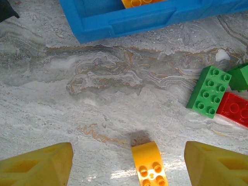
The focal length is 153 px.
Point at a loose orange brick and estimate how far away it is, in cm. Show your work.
Pixel: (149, 164)
Opposite edges: (135, 169), (162, 163)
Apparent size = sqrt((162 - 135)^2 + (169 - 163)^2) = 28 px
Actual size: about 3.1 cm
Distance from the camera = focal length * actual size / apparent size = 153 * 3.1 / 28 = 16.9 cm
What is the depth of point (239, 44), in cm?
22.0
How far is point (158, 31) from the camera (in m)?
0.217
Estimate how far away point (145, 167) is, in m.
0.170
